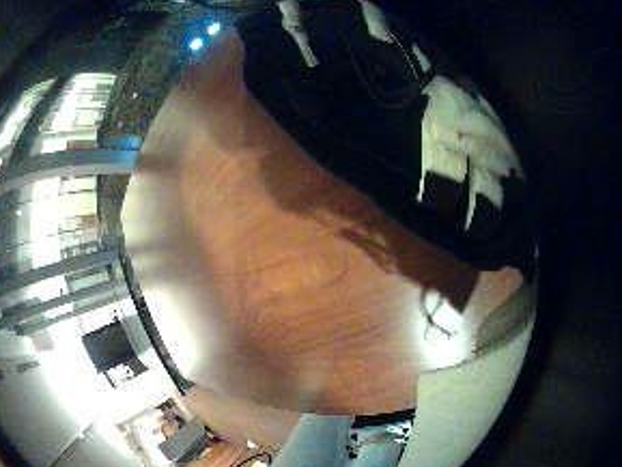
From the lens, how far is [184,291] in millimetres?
197

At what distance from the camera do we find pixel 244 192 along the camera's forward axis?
15.2 cm

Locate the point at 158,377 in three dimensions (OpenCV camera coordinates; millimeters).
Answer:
(-4749, 4876, 2275)

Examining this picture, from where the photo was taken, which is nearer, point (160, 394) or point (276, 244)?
point (276, 244)

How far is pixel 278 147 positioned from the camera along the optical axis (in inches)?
5.48

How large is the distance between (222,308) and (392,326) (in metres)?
0.194

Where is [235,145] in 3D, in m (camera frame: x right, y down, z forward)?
(-0.071, -0.098, 0.151)

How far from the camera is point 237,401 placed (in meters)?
1.178

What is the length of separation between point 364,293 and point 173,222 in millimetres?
271

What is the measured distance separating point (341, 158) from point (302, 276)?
0.106m

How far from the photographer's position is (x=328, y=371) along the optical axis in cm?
13.7

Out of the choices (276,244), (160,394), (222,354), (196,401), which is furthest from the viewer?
(160,394)

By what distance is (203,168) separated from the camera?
6.53 inches

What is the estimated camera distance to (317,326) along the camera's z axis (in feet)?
0.456

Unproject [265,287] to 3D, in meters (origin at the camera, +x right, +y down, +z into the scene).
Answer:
(-0.044, 0.054, 0.152)

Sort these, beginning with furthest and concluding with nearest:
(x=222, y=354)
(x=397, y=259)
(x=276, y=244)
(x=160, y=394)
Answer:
(x=160, y=394) → (x=222, y=354) → (x=276, y=244) → (x=397, y=259)

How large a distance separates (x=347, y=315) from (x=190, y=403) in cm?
503.3

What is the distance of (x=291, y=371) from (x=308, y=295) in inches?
4.17

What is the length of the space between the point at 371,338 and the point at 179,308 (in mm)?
311

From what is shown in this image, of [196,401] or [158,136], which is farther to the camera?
[196,401]

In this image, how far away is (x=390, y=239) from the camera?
12.1cm

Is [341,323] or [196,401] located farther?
[196,401]

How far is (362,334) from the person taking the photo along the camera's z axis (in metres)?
0.128
